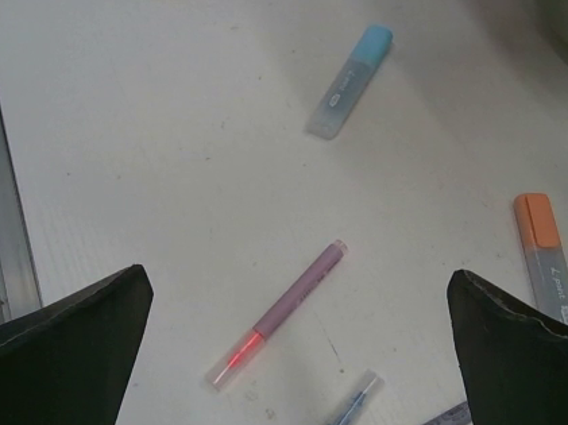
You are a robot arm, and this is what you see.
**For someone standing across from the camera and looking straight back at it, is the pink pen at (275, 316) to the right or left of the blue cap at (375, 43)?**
right

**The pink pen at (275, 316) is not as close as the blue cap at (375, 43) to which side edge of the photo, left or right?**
right

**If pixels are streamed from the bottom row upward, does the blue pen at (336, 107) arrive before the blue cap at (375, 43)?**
yes

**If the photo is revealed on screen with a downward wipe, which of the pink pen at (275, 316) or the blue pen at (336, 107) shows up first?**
the blue pen

